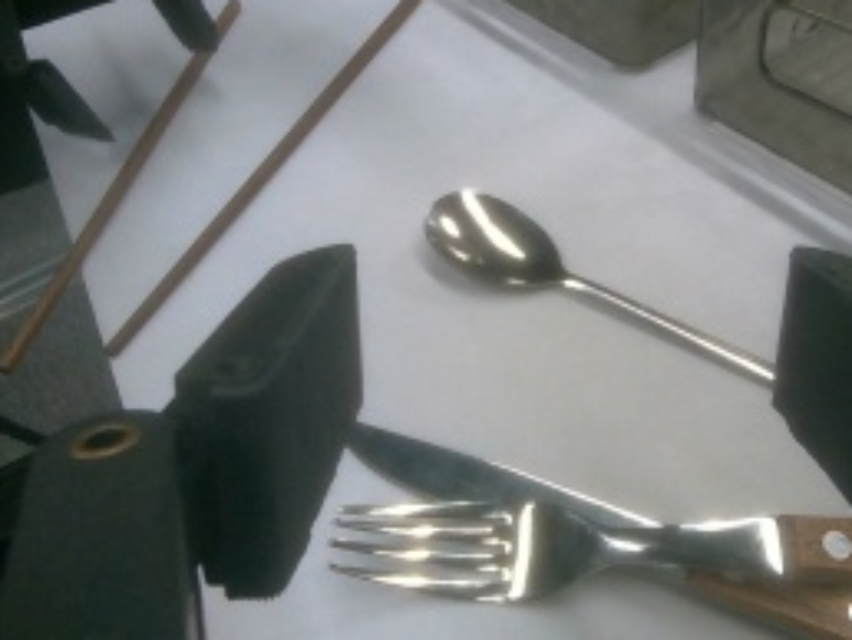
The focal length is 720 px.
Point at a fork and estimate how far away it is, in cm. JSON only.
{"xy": [467, 549], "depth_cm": 18.1}
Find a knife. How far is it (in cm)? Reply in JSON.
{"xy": [837, 598], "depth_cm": 15.5}
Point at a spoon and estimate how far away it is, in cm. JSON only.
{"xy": [483, 235], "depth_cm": 24.8}
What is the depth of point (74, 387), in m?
1.058
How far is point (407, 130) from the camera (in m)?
0.313
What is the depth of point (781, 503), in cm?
18.3
